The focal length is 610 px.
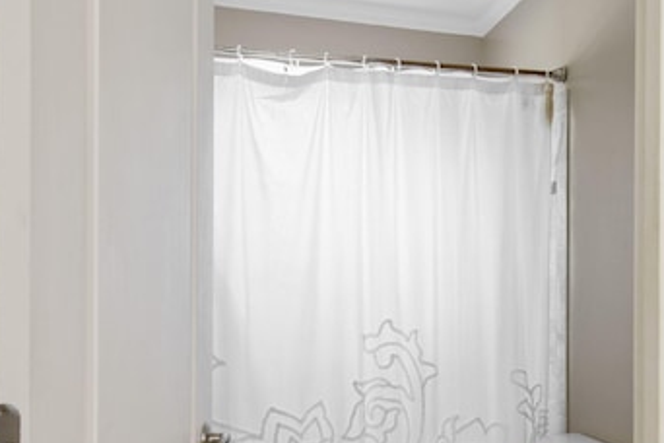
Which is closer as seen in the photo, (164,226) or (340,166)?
(164,226)

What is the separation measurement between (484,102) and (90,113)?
5.72 feet

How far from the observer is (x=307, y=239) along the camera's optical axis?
2.23m

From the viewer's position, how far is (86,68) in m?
0.83

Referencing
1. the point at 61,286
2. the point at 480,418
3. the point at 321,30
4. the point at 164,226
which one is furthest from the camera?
the point at 321,30

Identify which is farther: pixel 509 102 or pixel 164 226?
pixel 509 102

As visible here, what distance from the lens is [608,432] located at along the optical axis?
73.2 inches

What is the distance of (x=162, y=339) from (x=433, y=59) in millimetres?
2524

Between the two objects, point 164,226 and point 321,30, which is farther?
point 321,30

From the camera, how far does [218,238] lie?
7.20ft

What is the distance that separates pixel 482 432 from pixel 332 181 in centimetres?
108

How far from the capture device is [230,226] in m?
2.21

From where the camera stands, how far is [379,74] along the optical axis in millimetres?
2290

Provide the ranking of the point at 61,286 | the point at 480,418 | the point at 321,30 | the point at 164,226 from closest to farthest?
1. the point at 61,286
2. the point at 164,226
3. the point at 480,418
4. the point at 321,30

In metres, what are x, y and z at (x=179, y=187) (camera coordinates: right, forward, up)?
(-0.26, 1.18, 0.06)

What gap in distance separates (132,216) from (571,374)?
1778 millimetres

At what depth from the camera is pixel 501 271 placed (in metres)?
2.22

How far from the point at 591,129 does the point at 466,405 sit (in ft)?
3.62

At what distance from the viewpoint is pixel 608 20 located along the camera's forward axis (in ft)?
6.60

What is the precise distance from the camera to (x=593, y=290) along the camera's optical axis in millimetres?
2031

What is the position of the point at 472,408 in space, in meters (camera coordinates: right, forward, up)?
(0.52, 2.16, -0.70)

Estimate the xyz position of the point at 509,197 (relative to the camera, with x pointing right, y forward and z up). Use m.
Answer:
(0.68, 2.26, 0.09)

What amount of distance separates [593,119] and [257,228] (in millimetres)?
1248
